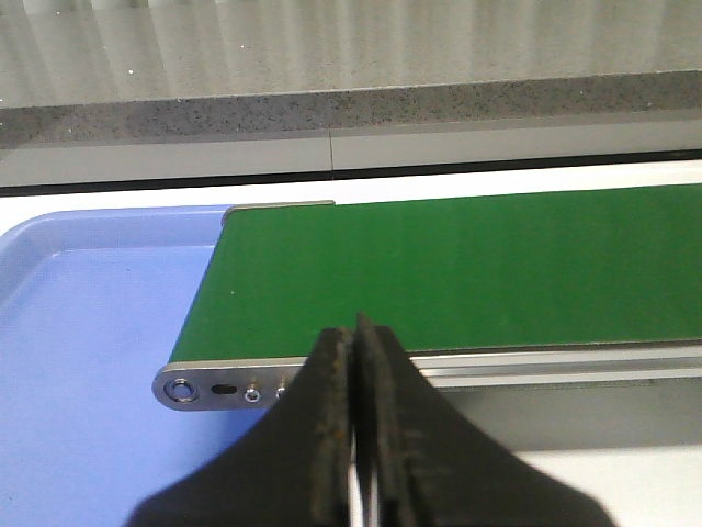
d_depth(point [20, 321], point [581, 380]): 0.14 m.
